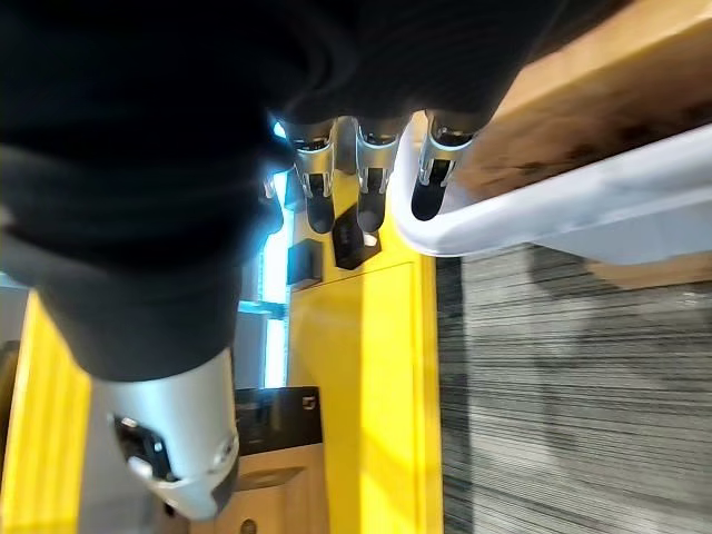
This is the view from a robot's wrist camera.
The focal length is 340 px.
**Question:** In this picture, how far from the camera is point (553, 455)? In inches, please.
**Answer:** 20.3 in

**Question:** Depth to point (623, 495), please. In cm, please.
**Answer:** 44.6 cm

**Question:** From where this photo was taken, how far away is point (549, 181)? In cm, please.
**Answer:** 17.9 cm

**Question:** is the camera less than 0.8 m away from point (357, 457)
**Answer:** Yes

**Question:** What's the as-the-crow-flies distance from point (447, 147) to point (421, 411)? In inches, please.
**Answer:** 19.7 in

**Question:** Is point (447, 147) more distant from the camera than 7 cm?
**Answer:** Yes

